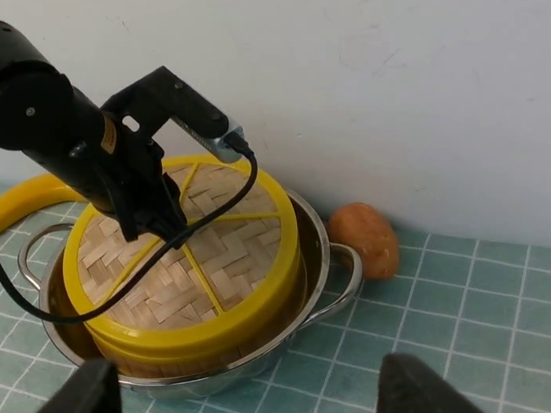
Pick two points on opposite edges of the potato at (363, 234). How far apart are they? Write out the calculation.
Actual size: about 8.4 cm
Edge pixels: (339, 208), (396, 271)
Size in the image = sqrt((396 - 339)^2 + (271 - 208)^2) = 85 px
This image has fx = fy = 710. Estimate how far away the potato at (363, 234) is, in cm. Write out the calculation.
Distance = focal length * actual size / size in the image = 710 * 8.4 / 85 = 70.2 cm
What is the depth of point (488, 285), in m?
0.691
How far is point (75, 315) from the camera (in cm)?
68.8
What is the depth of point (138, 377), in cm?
60.0
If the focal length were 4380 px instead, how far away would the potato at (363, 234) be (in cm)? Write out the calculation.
Distance = focal length * actual size / size in the image = 4380 * 8.4 / 85 = 432.8 cm
